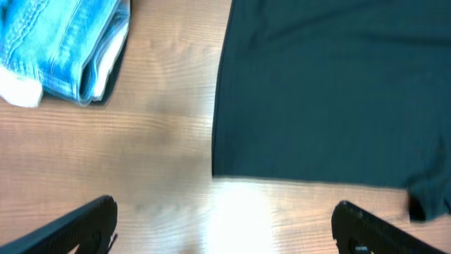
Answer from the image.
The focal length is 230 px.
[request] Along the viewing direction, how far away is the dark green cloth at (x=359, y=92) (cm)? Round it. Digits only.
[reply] 42
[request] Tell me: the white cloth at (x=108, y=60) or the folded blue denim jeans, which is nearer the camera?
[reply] folded blue denim jeans
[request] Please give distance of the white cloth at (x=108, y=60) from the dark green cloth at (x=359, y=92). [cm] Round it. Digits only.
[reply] 43
